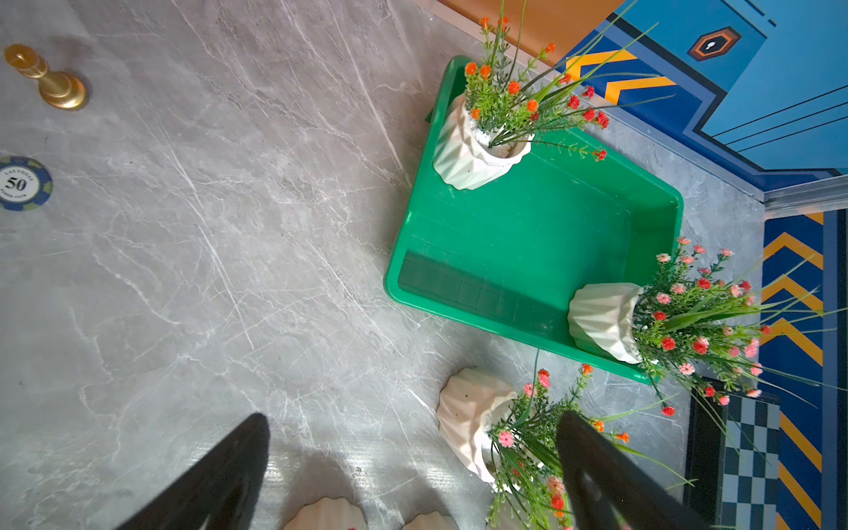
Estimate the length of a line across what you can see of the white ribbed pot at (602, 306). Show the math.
Real size ≈ 7.5 cm
Edges: (568, 322), (632, 323)
Size in pixels = √((632 − 568)² + (323 − 322)²) = 64 px
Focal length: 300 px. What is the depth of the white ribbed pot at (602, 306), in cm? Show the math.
Distance from the camera = focal length × real size ÷ size in pixels = 300 × 7.5 ÷ 64 = 35.2 cm
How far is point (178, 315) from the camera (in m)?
0.27
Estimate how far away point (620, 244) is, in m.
0.45
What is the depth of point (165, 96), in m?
0.28
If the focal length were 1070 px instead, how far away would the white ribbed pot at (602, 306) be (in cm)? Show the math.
Distance from the camera = focal length × real size ÷ size in pixels = 1070 × 7.5 ÷ 64 = 125.4 cm
